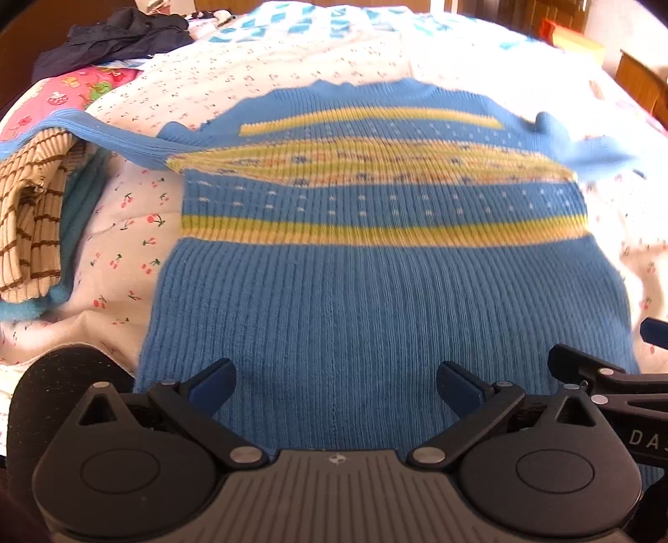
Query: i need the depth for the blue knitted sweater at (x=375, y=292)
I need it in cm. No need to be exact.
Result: Approximately 17 cm.
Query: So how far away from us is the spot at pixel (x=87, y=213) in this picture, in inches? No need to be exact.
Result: Close to 9 in.
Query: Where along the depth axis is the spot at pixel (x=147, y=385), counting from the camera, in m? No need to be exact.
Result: Its depth is about 0.13 m.
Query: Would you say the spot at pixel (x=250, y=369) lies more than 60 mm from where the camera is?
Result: Yes.
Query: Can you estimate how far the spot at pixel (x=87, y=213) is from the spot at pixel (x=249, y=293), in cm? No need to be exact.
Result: They're about 23 cm apart.
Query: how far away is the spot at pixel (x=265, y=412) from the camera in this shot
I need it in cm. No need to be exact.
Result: Roughly 15 cm.
